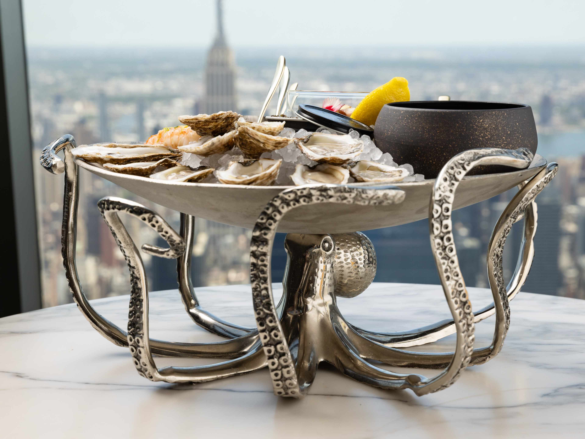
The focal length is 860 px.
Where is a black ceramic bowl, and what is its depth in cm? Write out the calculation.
Position in the image: (452, 131)
Endpoints: (374, 134), (535, 127)
Span in pixels = √((535 - 374)² + (134 - 127)²) = 161 px
Physical span ≈ 13.2 cm
Depth = focal length × physical span / span in pixels = 860 × 13.2 / 161 = 70.5 cm
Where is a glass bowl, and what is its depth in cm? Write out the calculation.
Position in the image: (319, 99)
Endpoints: (285, 102), (367, 93)
Span in pixels = √((367 - 285)² + (102 - 93)²) = 82 px
Physical span ≈ 8.5 cm
Depth = focal length × physical span / span in pixels = 860 × 8.5 / 82 = 89.1 cm
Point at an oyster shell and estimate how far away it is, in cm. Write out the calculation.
Position in the image: (124, 153)
Endpoints: (71, 153), (180, 153)
Span in pixels = 180 - 71 = 109 px
Physical span ≈ 9.4 cm
Depth = focal length × physical span / span in pixels = 860 × 9.4 / 109 = 74.2 cm
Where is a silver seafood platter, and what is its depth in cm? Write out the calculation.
Position in the image: (317, 213)
Endpoints: (78, 164), (545, 164)
Span in pixels = 545 - 78 = 467 px
Physical span ≈ 36.5 cm
Depth = focal length × physical span / span in pixels = 860 × 36.5 / 467 = 67.2 cm
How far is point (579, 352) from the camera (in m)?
0.82
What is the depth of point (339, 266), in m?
0.81
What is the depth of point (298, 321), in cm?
78.3
